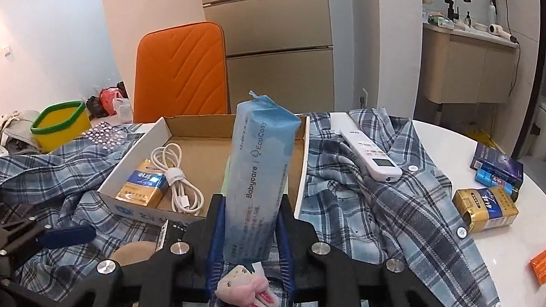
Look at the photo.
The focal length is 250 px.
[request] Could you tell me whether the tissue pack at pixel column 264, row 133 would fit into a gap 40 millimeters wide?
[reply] Yes.
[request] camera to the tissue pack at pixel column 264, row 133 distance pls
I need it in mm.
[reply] About 92 millimeters.
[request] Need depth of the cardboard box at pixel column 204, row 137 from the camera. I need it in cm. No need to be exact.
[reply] About 40 centimeters.
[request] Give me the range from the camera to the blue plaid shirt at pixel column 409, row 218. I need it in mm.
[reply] About 181 millimeters.
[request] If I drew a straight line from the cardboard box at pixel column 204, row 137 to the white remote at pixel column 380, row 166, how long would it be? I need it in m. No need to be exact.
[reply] About 0.27 meters.
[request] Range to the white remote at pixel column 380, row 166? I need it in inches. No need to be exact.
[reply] About 9 inches.
